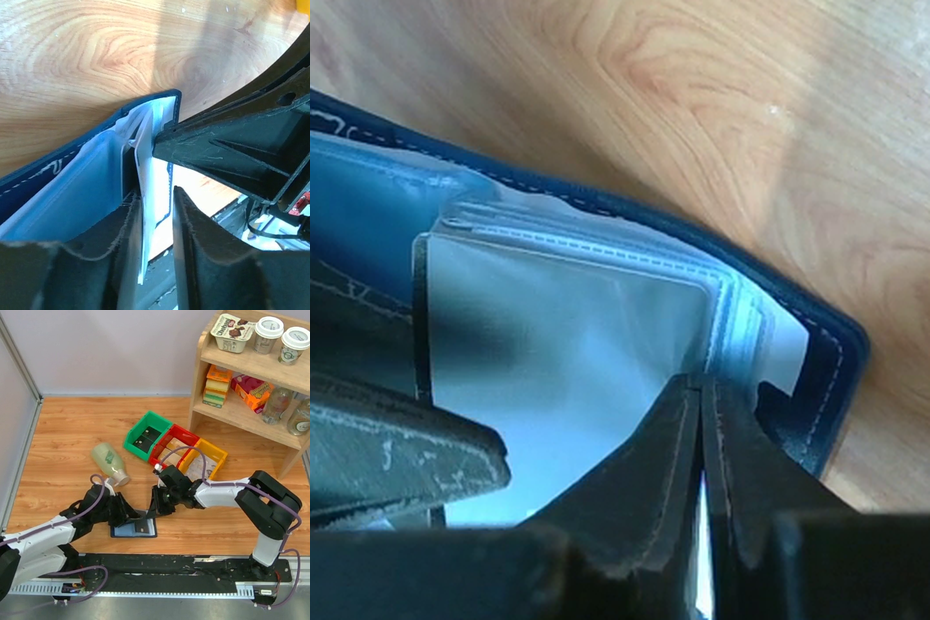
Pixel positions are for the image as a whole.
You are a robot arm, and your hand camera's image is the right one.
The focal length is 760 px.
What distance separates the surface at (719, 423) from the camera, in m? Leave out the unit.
0.112
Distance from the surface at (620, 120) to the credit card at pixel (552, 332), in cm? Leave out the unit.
4.1
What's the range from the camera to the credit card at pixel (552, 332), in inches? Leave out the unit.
5.5
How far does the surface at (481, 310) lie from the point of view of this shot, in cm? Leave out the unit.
13.9
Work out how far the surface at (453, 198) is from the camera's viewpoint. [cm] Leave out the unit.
15.1
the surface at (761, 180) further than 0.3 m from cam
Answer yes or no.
no
